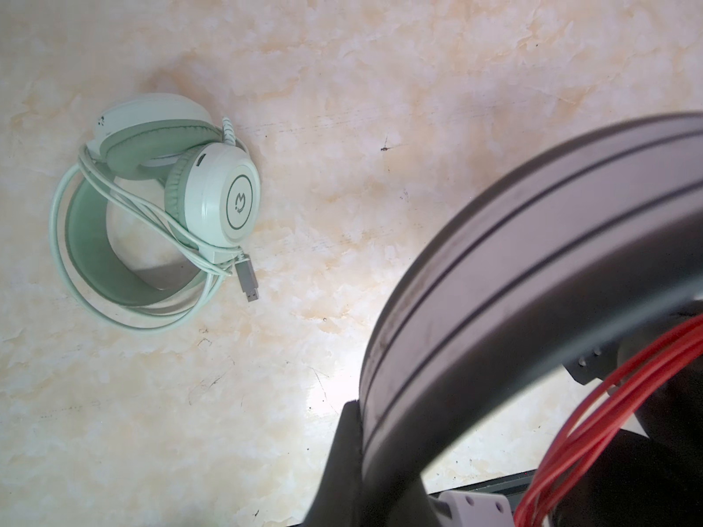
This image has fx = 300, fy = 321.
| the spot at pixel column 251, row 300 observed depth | 14.0 inches |
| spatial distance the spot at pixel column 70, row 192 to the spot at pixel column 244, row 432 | 12.9 inches |
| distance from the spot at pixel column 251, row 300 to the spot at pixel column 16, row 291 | 10.2 inches |
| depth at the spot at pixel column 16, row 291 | 14.0 inches |
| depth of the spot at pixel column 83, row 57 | 13.3 inches |
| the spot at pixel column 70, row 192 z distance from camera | 13.7 inches |
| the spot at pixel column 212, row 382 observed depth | 14.4 inches |
